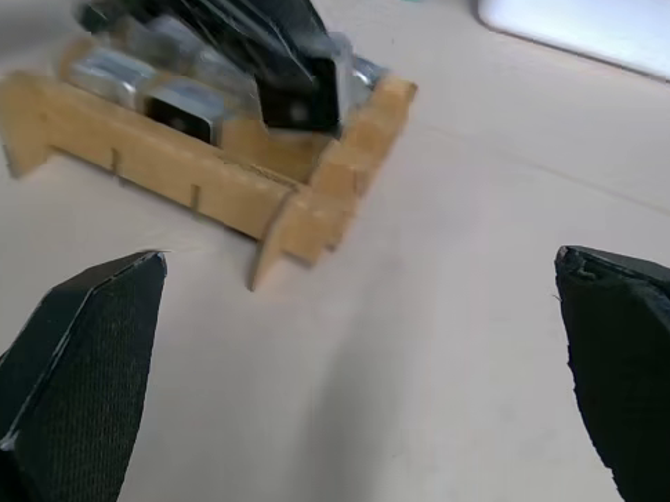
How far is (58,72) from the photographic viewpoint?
0.265 m

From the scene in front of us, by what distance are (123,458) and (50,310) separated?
2.5cm

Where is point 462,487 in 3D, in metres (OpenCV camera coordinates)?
(0.047, 0.087, 0.207)

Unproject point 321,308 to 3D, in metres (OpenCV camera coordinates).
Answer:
(-0.007, 0.027, 0.257)

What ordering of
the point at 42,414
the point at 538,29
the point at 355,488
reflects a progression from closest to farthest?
the point at 42,414 → the point at 355,488 → the point at 538,29

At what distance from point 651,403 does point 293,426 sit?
15.7 centimetres

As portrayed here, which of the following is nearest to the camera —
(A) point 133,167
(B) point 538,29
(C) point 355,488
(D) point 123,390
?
(D) point 123,390

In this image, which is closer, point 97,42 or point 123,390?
point 123,390

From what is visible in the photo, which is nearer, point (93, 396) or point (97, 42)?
point (93, 396)

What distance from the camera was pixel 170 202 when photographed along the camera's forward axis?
279mm

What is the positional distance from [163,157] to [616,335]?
8.89 inches

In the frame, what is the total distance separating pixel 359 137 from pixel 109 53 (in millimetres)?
139

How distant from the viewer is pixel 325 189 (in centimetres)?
25.9

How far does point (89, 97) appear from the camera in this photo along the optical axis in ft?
0.858

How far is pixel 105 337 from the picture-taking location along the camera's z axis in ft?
0.239

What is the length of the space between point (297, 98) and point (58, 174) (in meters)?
0.132

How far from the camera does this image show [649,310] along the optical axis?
0.073 meters

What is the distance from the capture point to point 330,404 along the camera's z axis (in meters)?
0.223

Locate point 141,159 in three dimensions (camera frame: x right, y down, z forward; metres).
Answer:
(-0.096, -0.046, 0.264)

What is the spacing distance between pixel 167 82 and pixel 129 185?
5.8 cm

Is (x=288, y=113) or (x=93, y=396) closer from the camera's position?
(x=93, y=396)

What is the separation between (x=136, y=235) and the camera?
0.259 meters

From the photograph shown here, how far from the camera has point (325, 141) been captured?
0.284 m
